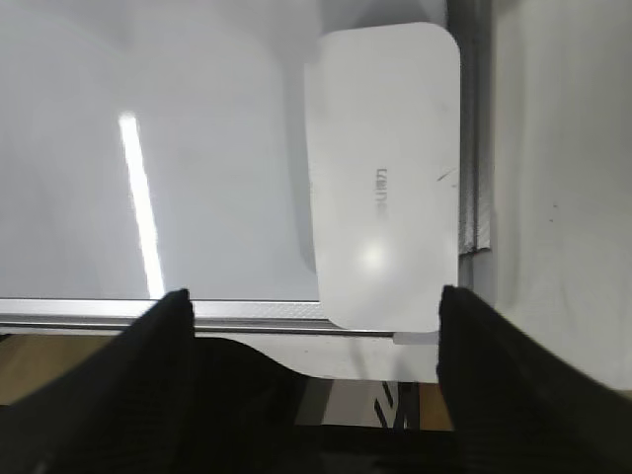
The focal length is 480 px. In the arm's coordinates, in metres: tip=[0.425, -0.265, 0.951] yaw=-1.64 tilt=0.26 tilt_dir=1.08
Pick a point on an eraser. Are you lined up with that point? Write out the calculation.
Eraser: at (385, 178)
Spot straight below the gripper: (360, 214)
Error right in the image ≈ 0.010 m
Error up in the image ≈ 0.017 m
Image right, in the arm's axes = (cos(yaw), sin(yaw)) = (cos(-1.64), sin(-1.64)) = (-0.069, -0.998)
Image up, in the arm's axes = (-sin(yaw), cos(yaw)) = (0.998, -0.069)
Move = error right × image right + error up × image up = 0.010 × (-0.069, -0.998) + 0.017 × (0.998, -0.069) = (0.016, -0.011) m
New position = tip + move = (0.425, -0.265) + (0.016, -0.011) = (0.441, -0.276) m
Distance to move = √(0.016² + (-0.011)²) = 0.019 m
Lined up (within 0.02 m)? 0.019 < 0.02, so yes
